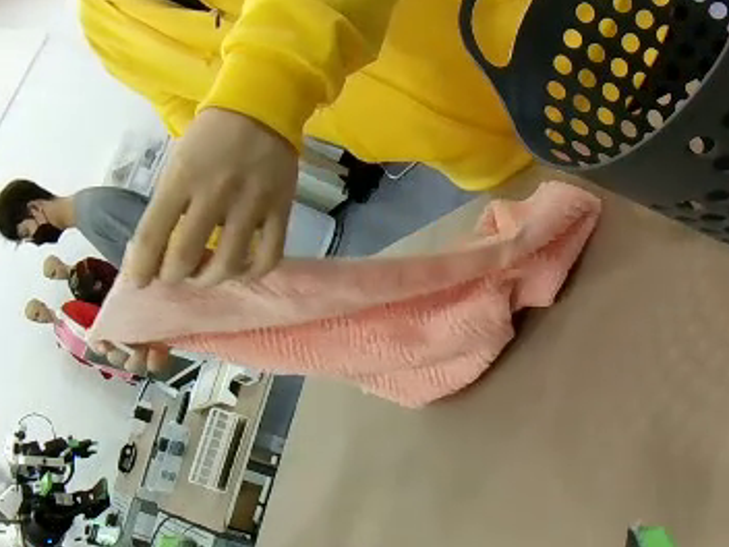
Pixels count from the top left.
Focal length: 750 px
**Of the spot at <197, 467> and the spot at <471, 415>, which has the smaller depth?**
The spot at <471, 415>

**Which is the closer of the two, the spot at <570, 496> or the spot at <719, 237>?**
The spot at <719, 237>

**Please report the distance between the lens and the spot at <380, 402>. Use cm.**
98.8cm

